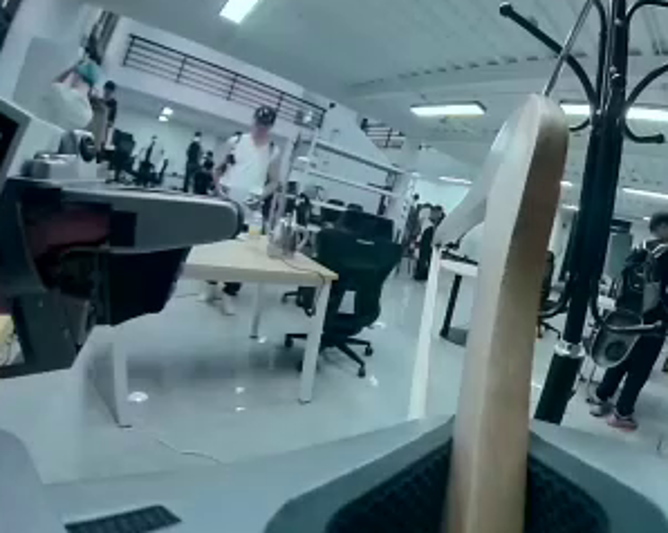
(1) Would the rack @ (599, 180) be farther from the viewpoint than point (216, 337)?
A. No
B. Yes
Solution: A
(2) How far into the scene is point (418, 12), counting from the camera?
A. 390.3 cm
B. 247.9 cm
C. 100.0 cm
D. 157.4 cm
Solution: B
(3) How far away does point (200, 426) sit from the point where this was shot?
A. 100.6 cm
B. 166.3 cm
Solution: B
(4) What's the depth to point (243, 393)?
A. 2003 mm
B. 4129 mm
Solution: A
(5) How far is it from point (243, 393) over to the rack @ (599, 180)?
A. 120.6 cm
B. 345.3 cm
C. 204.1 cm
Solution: C
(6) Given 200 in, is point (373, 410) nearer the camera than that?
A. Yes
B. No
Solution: A
